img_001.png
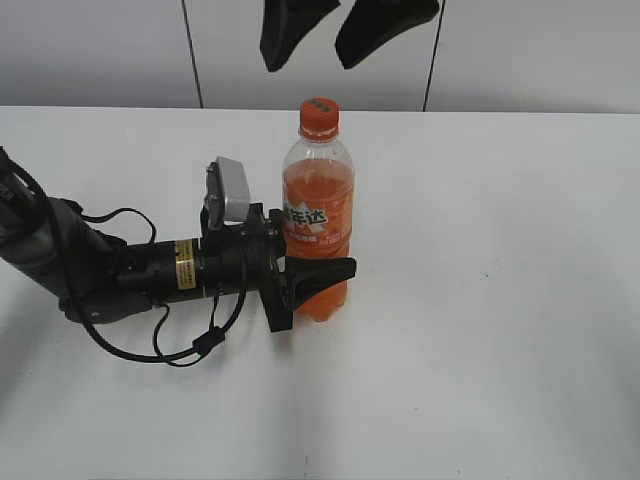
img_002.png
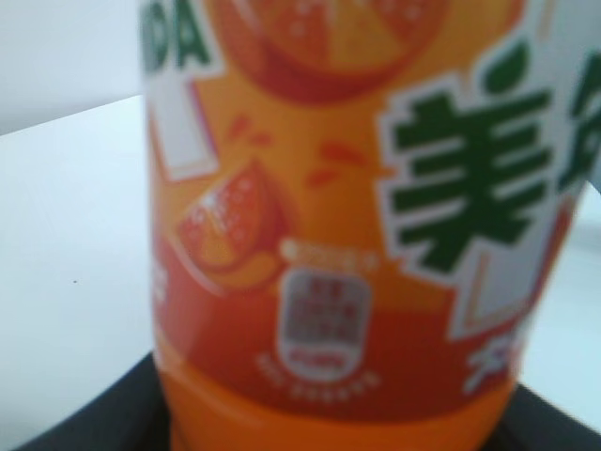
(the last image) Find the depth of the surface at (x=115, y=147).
442 mm
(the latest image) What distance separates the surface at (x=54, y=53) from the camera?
520 mm
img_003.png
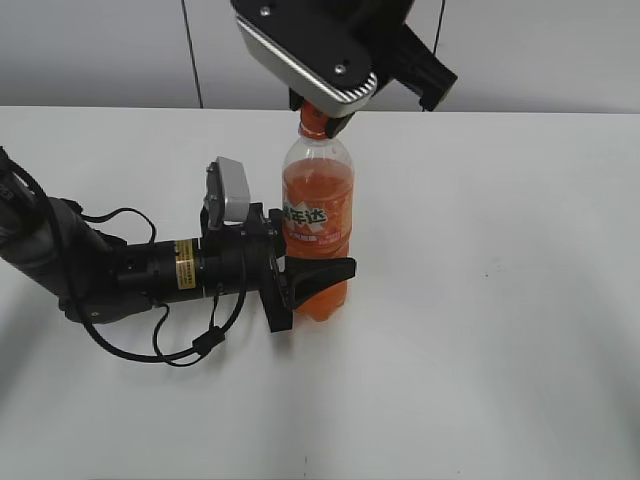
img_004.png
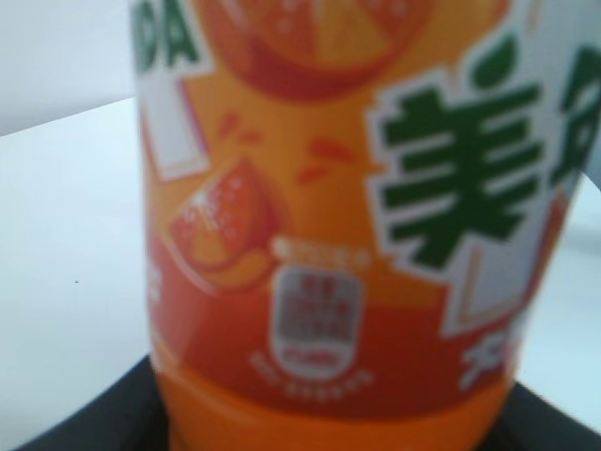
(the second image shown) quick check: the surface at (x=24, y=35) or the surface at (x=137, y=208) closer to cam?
the surface at (x=137, y=208)
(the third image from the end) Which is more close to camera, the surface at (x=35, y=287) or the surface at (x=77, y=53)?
the surface at (x=35, y=287)
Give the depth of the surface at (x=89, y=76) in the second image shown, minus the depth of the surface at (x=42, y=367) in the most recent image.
320 mm
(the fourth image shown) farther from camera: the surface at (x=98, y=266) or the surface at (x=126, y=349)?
the surface at (x=98, y=266)
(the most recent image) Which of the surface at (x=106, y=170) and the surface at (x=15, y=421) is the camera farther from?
the surface at (x=106, y=170)
